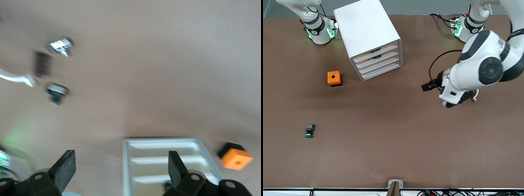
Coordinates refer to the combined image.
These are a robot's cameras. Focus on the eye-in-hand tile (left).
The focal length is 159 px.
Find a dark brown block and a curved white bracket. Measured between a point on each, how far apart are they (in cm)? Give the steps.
Dark brown block: pixel (41, 63), depth ≈ 40.7 cm
Curved white bracket: pixel (14, 77), depth ≈ 43.2 cm
Difference in the image plane ≈ 9.5 cm
Depth difference = 43.2 - 40.7 = 2.5 cm
Distance = √(difference in the image plane² + depth difference²) = √(9.5² + 2.5²) = 9.8 cm
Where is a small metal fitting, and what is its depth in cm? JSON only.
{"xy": [60, 45], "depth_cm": 39.2}
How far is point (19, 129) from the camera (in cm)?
54.5
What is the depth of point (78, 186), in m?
0.741
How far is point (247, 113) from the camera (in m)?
0.555
